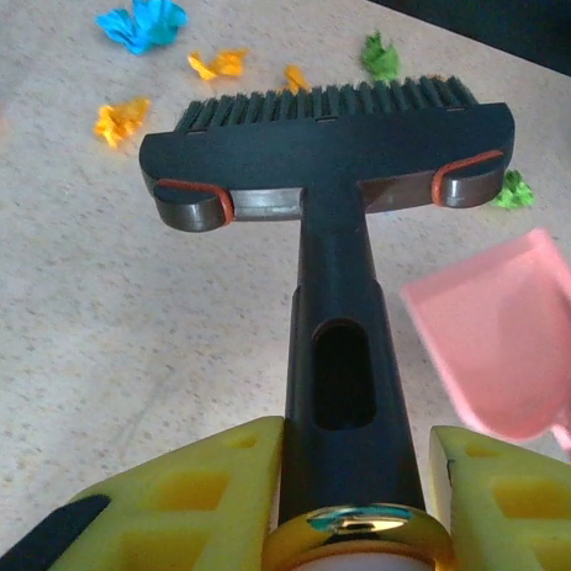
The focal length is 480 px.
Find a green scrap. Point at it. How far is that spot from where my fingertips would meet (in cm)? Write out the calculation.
Where the fingertips would meet: at (362, 450), depth ≈ 9.3 cm
Green scrap: at (382, 62), depth ≈ 52.9 cm
Ahead = object depth − fingertip depth = 52.9 − 9.3 = 43.6 cm
Right of the fingertips ≈ 2.8 cm
Down from the fingertips ≈ -26.9 cm
Straight-line distance = √(ahead² + right² + down²) = √(43.6² + 2.8² + (-26.9)²) = 51.3 cm
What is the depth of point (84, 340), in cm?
33.9
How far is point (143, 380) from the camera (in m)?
0.344
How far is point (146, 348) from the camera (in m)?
0.352
